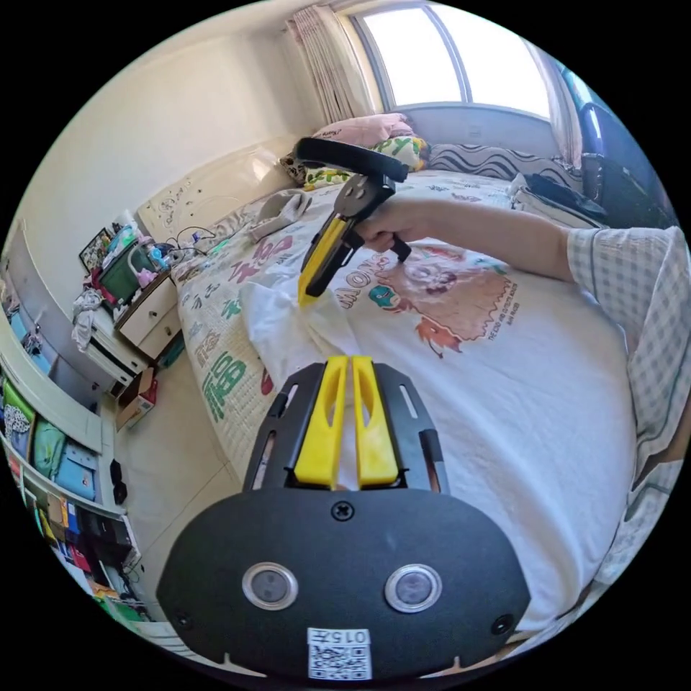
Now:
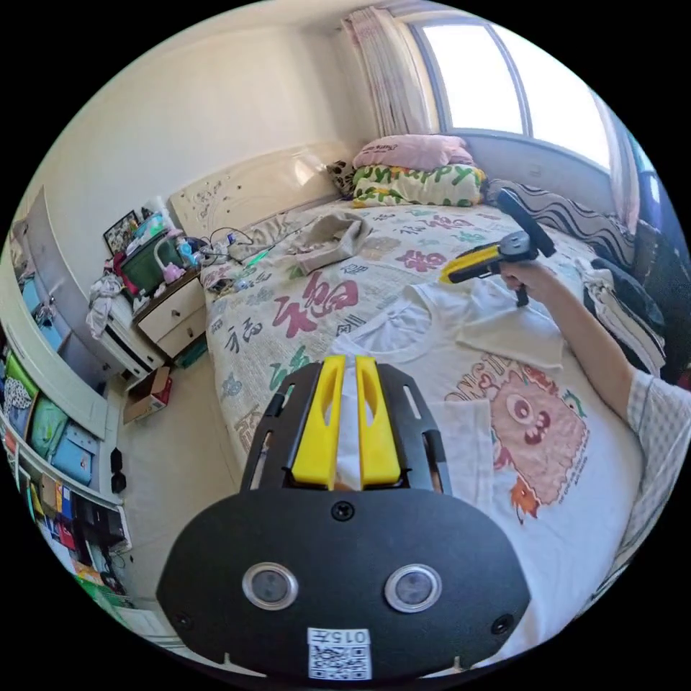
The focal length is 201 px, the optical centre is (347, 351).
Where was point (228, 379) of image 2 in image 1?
[193, 326]
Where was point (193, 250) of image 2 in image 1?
[163, 254]
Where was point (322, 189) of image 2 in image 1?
[278, 182]
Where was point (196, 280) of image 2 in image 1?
[168, 279]
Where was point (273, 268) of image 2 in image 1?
[231, 248]
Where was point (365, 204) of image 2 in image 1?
[314, 186]
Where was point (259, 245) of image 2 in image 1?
[221, 237]
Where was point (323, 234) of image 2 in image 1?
[271, 211]
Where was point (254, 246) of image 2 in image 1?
[216, 238]
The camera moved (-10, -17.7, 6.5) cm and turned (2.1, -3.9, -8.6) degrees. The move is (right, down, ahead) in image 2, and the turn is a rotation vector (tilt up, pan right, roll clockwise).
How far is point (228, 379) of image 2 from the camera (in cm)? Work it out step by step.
In image 1: (193, 326)
Lens distortion: too large to triangulate
Depth by eye ~ 42.0 cm
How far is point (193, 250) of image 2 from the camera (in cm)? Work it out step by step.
In image 1: (163, 254)
Lens distortion: too large to triangulate
Depth by eye ~ 112.4 cm
